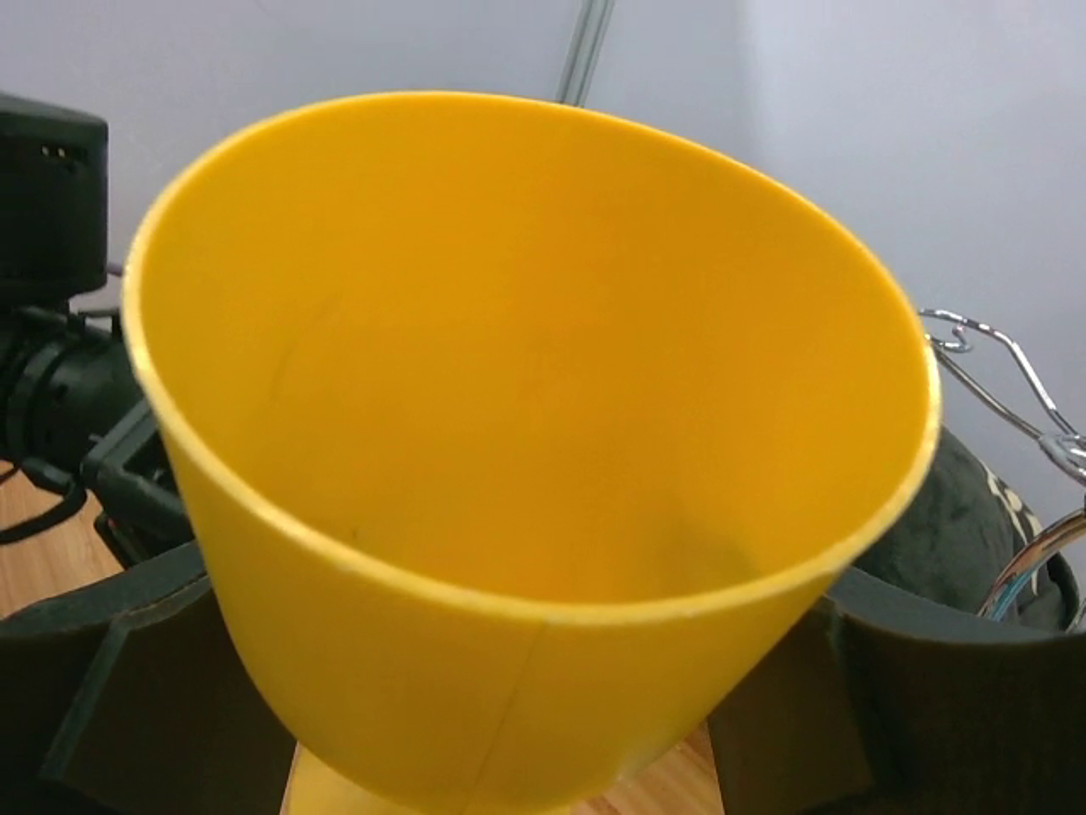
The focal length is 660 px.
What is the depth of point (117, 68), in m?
0.59
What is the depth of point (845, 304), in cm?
8.3
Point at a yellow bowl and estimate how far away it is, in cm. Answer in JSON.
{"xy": [537, 403], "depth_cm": 12.2}
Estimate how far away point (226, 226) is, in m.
0.07
